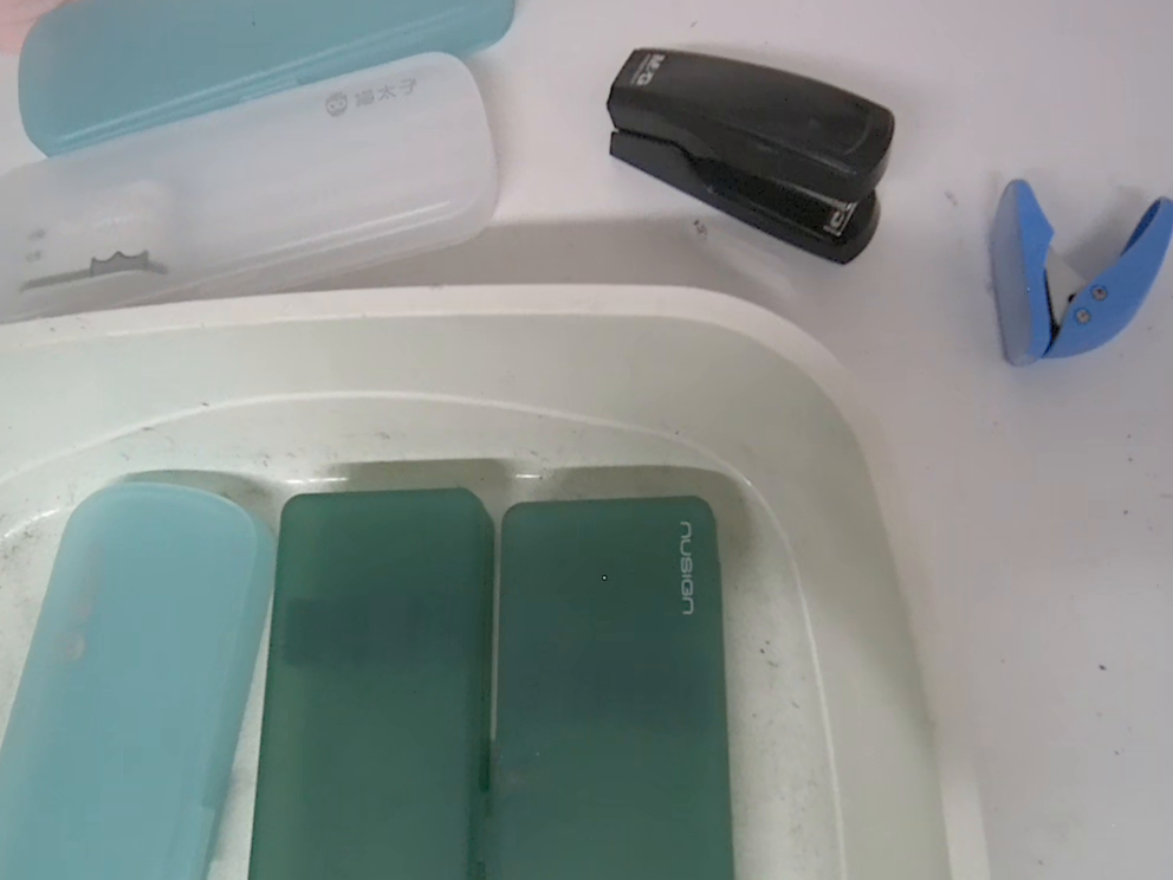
Please estimate the real-world length of the black stapler at [766, 142], taking its longest visible dimension.
1. 11.0 inches 2. 2.4 inches 3. 4.0 inches 4. 6.6 inches
-> 3. 4.0 inches
If I'm looking through this camera, how far away is the blue clip at [1067, 315]?
1. 2.5 inches 2. 4.0 inches 3. 10.2 inches 4. 6.3 inches
-> 3. 10.2 inches
